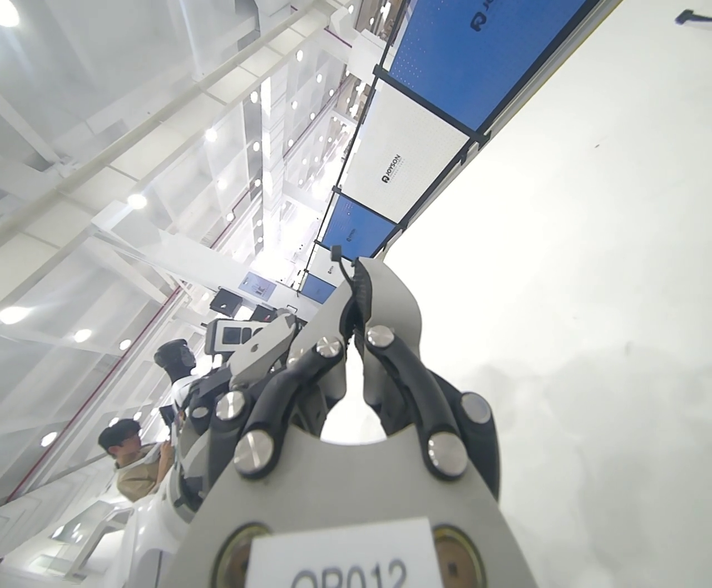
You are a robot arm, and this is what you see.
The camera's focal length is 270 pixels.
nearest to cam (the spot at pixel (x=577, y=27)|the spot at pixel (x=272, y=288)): the spot at pixel (x=577, y=27)
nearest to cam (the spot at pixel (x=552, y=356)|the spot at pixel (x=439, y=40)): the spot at pixel (x=552, y=356)
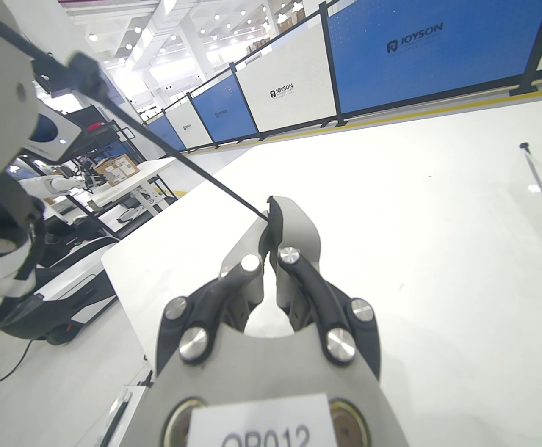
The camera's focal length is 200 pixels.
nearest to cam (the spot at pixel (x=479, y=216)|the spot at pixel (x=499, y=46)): the spot at pixel (x=479, y=216)
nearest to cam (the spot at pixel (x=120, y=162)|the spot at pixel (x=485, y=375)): the spot at pixel (x=485, y=375)
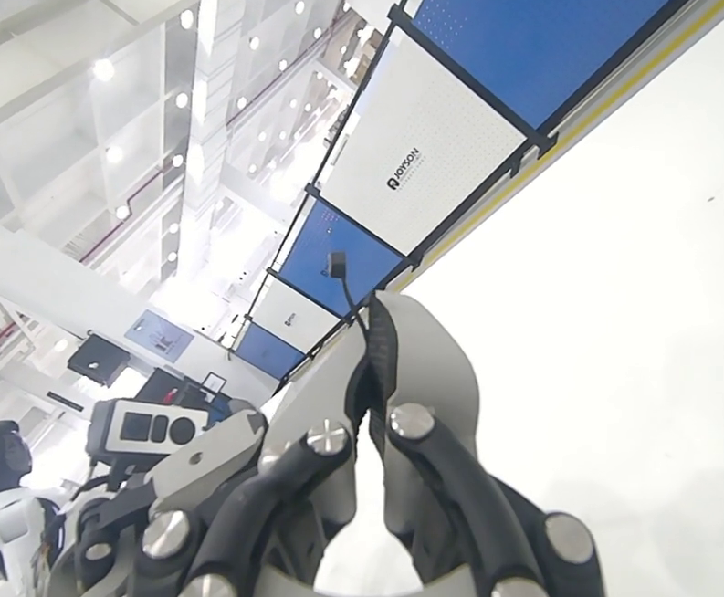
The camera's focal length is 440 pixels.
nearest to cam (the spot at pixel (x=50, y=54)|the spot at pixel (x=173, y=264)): the spot at pixel (x=50, y=54)
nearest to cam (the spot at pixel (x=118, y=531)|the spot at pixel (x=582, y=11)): the spot at pixel (x=118, y=531)
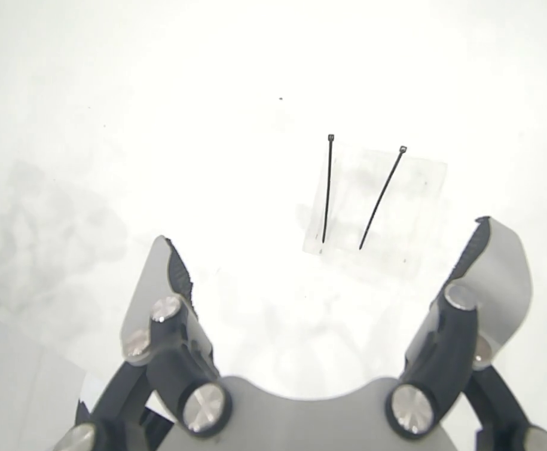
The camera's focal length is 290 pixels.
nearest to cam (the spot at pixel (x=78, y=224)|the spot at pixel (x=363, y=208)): the spot at pixel (x=363, y=208)
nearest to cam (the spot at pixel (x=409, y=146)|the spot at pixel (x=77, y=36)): the spot at pixel (x=409, y=146)
